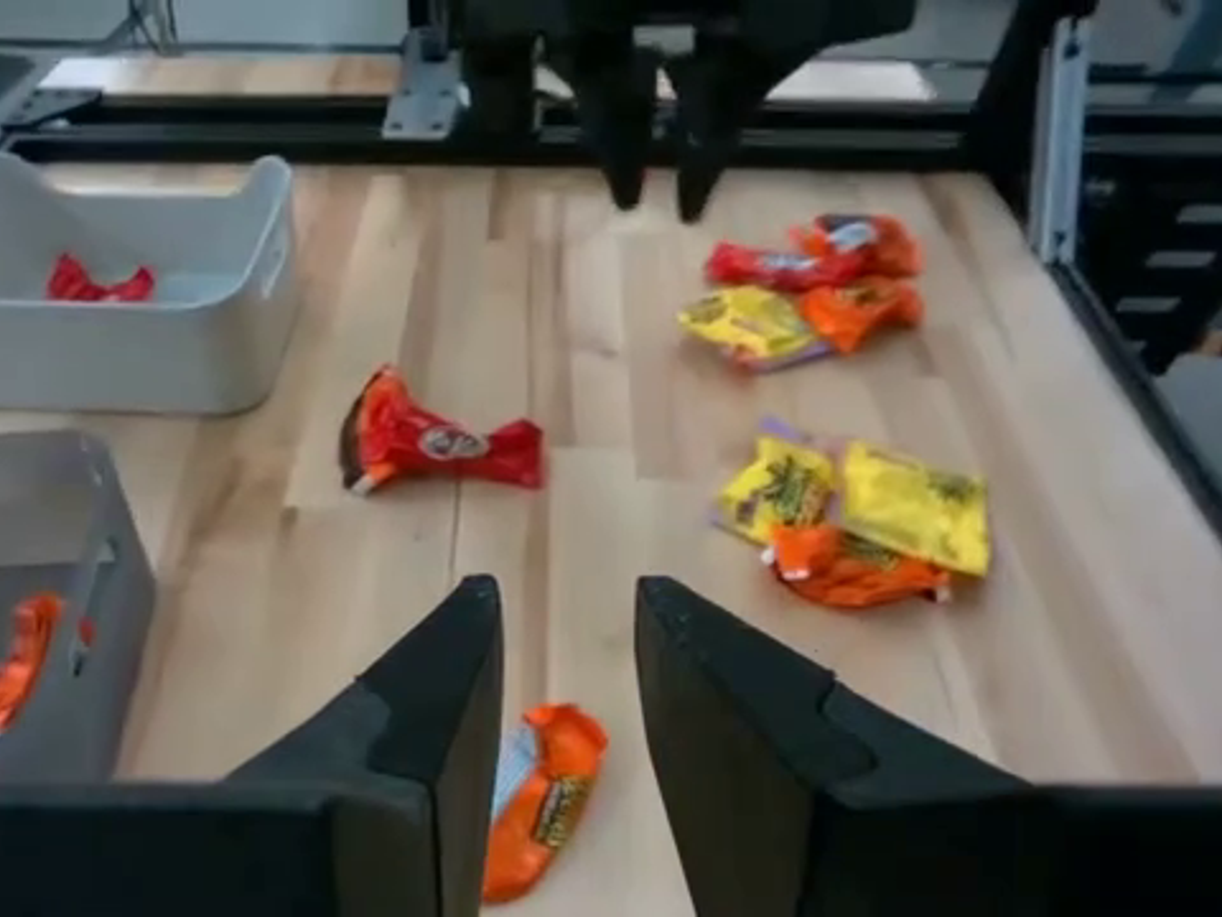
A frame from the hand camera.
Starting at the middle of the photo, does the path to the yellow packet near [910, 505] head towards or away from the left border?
Away from.
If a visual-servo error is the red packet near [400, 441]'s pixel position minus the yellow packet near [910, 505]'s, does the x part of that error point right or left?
Left.
